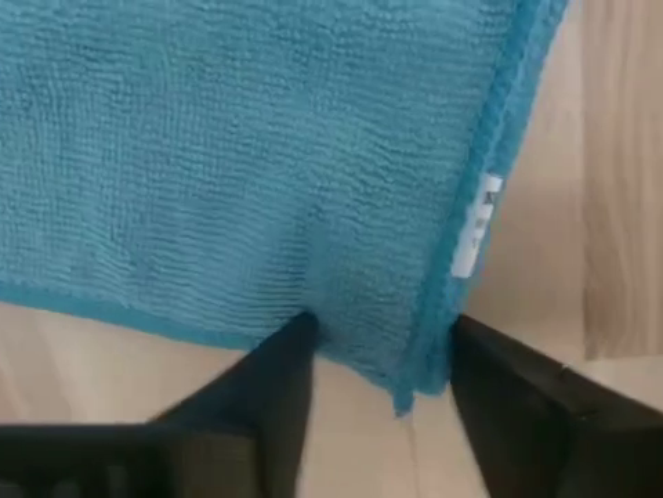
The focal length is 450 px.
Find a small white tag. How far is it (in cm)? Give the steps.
Position in the image: (478, 216)
Edge pixels: (458, 277), (491, 176)
Apparent size = sqrt((491 - 458)^2 + (277 - 176)^2) = 106 px
Physical size ≈ 2.1 cm
Distance = focal length * physical size / apparent size = 450 * 2.1 / 106 = 8.9 cm
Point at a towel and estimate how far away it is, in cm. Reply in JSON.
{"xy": [192, 168], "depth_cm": 9.2}
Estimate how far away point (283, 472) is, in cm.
7.0
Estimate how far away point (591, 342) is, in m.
0.093
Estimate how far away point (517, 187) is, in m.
0.085
